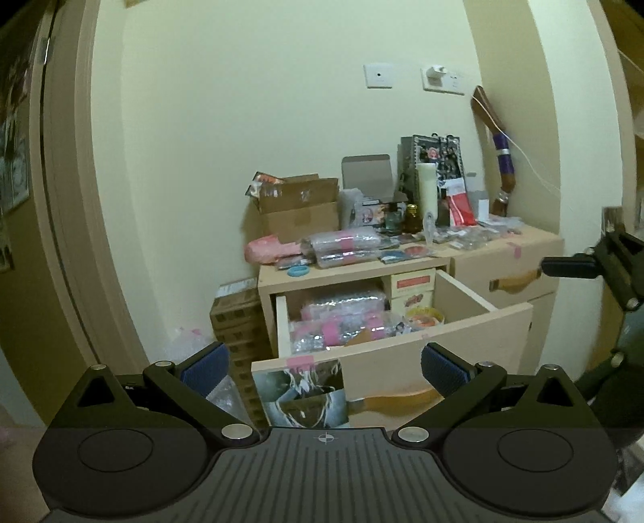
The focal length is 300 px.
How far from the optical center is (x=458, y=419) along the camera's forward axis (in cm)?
6.4

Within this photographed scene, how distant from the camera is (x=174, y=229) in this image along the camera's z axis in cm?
87.9

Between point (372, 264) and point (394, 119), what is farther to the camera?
point (394, 119)

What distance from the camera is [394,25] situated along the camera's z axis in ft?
2.35

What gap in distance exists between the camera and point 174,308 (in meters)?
0.96

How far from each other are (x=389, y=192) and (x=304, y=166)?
27.6cm

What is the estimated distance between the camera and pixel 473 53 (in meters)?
0.76

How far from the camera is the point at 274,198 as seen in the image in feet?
2.38

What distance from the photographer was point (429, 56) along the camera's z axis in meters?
0.76

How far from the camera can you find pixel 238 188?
0.86m

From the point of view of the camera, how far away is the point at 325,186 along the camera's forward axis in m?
0.74

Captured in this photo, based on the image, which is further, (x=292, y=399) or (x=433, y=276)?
(x=433, y=276)

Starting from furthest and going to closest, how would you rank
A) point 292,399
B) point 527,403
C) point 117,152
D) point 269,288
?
point 117,152 > point 269,288 > point 292,399 > point 527,403

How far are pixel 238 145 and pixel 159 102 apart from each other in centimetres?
33.4

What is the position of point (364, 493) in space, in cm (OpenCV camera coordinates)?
(0.7, 3.8, 4.3)

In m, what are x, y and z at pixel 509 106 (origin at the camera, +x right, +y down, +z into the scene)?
(0.608, -0.569, 0.726)

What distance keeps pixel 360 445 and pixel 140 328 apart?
37.94 inches

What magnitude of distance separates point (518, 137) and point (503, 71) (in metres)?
0.24

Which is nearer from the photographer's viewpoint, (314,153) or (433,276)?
(433,276)

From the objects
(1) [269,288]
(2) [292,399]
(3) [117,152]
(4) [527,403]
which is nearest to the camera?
(4) [527,403]

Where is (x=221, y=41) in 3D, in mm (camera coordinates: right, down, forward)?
(-336, -767, 694)

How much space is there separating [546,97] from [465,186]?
40.9cm

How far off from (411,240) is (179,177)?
722mm
